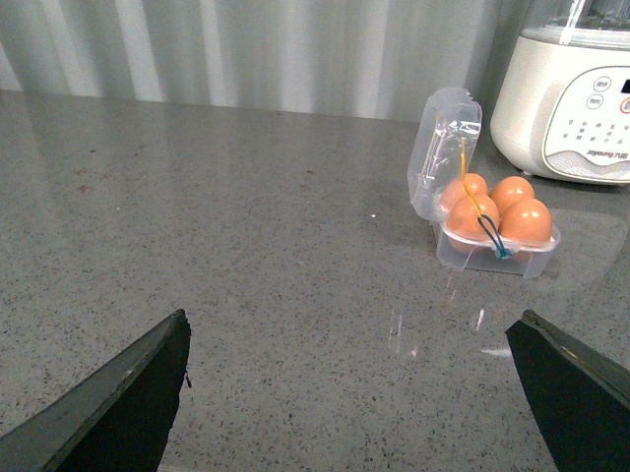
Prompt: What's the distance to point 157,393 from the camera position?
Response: about 8.2 centimeters

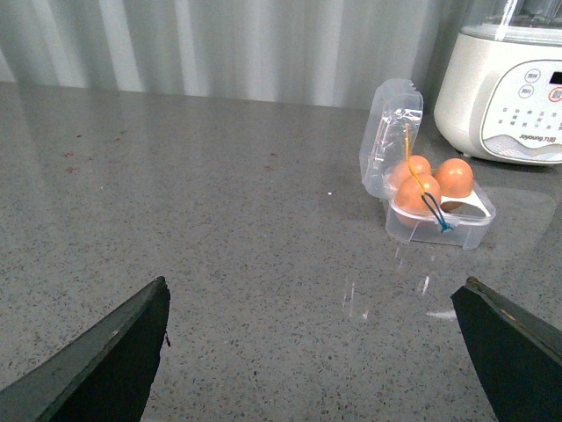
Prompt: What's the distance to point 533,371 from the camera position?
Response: about 7.4 centimeters

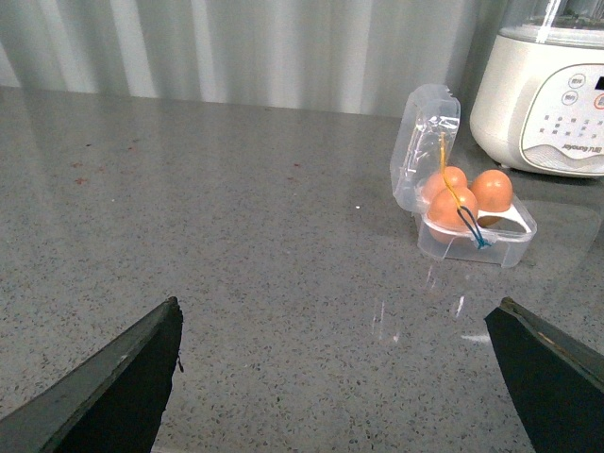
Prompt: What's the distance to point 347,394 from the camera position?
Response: about 22.6 centimeters

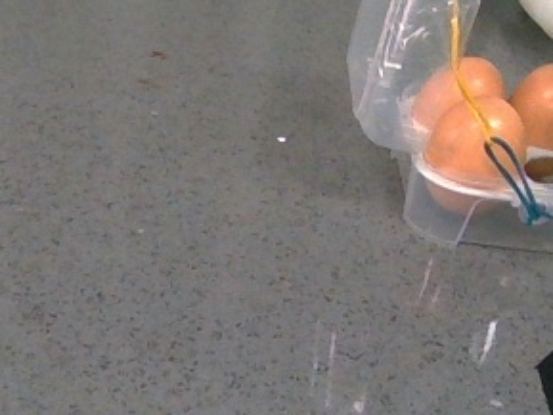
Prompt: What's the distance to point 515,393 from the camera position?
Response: about 28.9 centimeters

